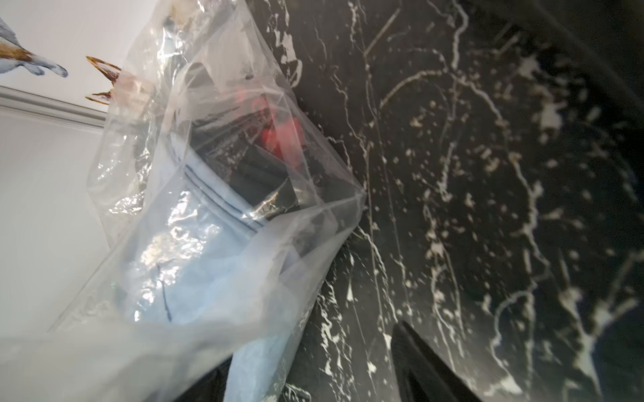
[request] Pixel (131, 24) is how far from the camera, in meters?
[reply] Close to 0.371 m.
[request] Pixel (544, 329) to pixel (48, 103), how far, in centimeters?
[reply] The distance is about 82.1 cm.
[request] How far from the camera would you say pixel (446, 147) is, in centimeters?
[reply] Maybe 11.5 cm.
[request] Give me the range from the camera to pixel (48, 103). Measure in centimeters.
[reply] Its depth is about 49.1 cm.
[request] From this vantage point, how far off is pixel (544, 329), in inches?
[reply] About 3.5 in from the camera.
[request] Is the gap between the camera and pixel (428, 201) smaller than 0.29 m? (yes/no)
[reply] yes
